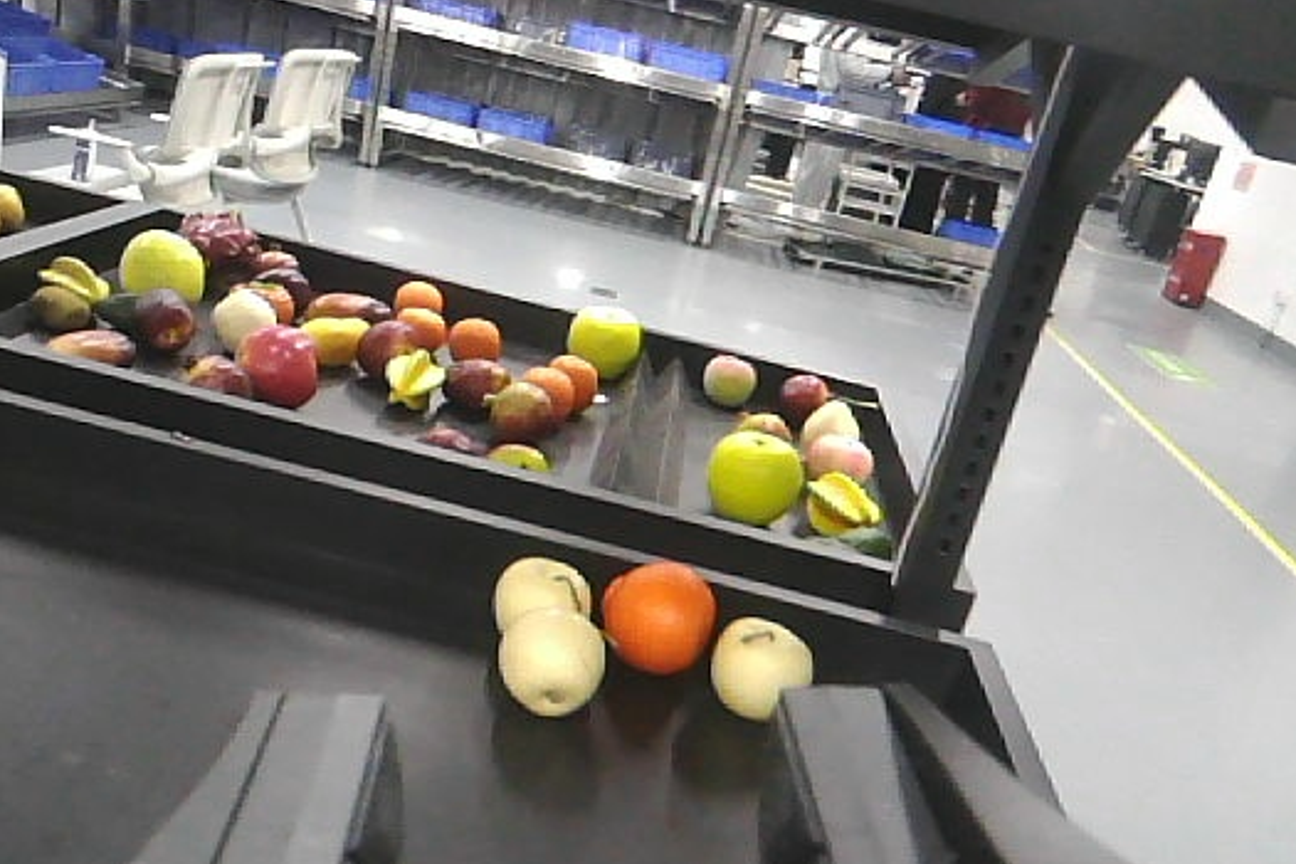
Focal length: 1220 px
Input: In the real world, how wide is the orange located at x=662, y=615? Measure in mm. Just the number.
Output: 94
Input: Give the depth of the orange located at x=662, y=615 relative to the camera. Measure in mm. Just the number.
Output: 986
